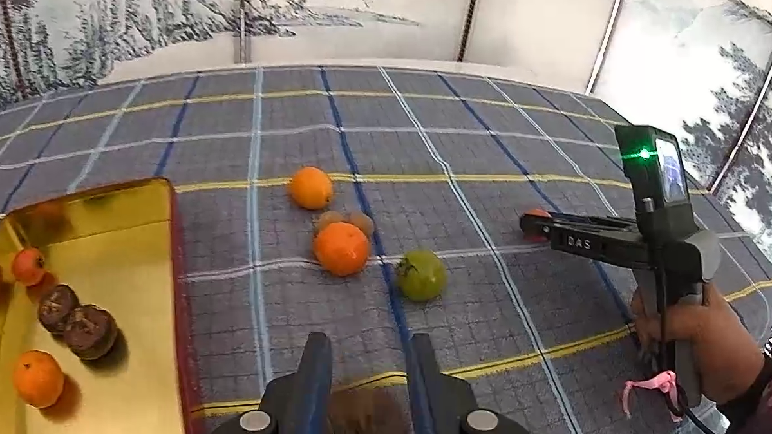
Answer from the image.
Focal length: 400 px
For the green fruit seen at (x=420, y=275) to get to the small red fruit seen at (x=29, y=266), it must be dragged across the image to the left.
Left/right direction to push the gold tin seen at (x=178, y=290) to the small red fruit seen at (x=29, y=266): left.
